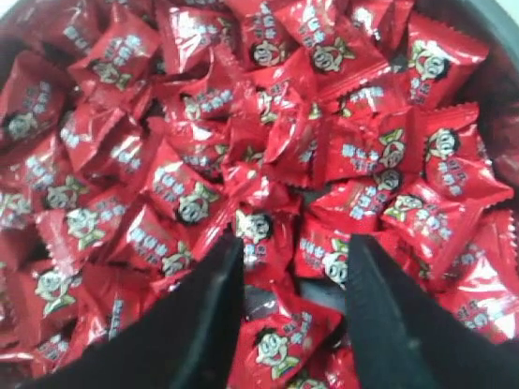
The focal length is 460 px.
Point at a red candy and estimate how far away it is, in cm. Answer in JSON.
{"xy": [459, 171], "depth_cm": 16.5}
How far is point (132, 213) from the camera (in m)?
0.169
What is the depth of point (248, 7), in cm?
17.6
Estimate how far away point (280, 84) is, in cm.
17.9
